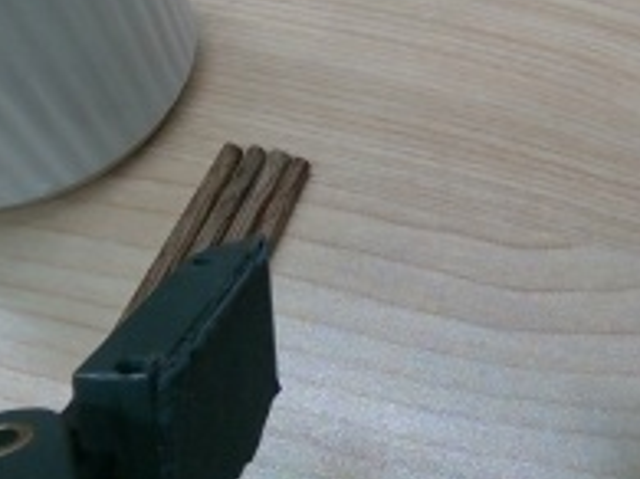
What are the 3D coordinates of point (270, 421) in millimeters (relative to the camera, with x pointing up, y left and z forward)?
(-33, 8, 133)

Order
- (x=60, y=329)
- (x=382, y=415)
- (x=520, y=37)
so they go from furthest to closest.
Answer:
(x=520, y=37) > (x=60, y=329) > (x=382, y=415)

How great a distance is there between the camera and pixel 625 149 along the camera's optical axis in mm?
151

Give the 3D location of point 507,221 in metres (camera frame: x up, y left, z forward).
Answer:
(0.004, -0.040, 0.147)

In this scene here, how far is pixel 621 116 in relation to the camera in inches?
6.15

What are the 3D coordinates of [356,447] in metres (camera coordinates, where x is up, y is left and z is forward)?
(-0.037, -0.007, 0.128)

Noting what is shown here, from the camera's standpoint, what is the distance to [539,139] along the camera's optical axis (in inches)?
6.16

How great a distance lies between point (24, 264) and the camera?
0.526ft

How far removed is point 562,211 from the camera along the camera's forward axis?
0.146 meters

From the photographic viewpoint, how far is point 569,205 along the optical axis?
14.6 centimetres

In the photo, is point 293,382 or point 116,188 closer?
point 293,382

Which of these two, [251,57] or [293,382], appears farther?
[251,57]

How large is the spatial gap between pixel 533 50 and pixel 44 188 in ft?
0.378

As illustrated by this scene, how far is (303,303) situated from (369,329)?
0.57 inches

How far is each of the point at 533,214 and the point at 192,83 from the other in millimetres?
89

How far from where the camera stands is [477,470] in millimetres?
122

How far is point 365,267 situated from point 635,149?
66 millimetres

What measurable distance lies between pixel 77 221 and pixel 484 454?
0.325ft

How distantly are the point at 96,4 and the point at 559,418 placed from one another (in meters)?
0.114

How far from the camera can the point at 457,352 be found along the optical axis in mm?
134

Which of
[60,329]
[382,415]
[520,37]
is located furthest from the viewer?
[520,37]

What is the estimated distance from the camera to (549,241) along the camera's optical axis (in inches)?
5.61
